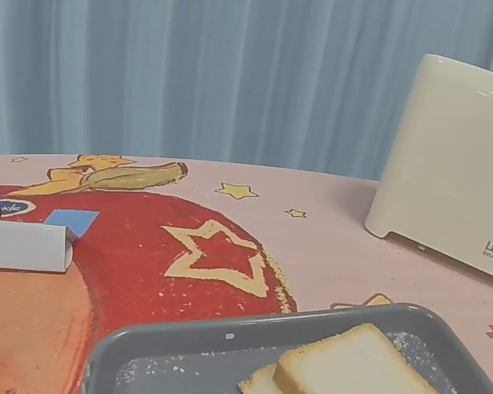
the spot at x=342, y=87 camera distance: 921mm
further back: the spot at x=215, y=29 or the spot at x=133, y=255: the spot at x=215, y=29
farther from camera (the spot at x=401, y=219 vs the spot at x=183, y=145): the spot at x=183, y=145
distance from camera to the spot at x=69, y=372: 110mm
camera depth of the spot at x=142, y=99: 833mm
